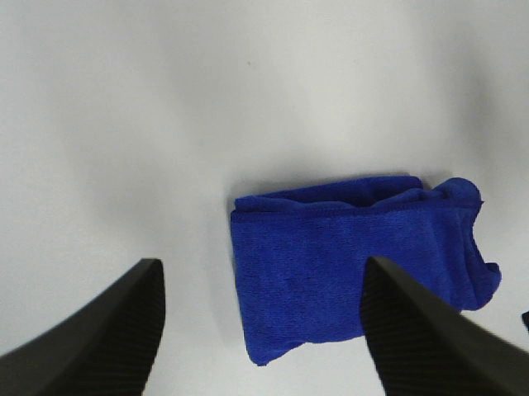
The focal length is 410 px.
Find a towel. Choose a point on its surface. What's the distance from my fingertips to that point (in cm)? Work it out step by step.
Where the fingertips would meet: pixel (262, 287), depth: about 12.1 cm
Towel: pixel (355, 267), depth: about 26.4 cm
Ahead = object depth - fingertip depth = 26.4 - 12.1 = 14.3 cm
Right of the fingertips: about 6.0 cm
Down from the fingertips: about 2.5 cm
Total distance = sqrt(ahead^2 + right^2 + down^2) = sqrt(14.3^2 + 6.0^2 + 2.5^2) = 15.7 cm
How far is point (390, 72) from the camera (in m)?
0.32
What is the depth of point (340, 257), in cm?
26.3
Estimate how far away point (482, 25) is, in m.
0.34
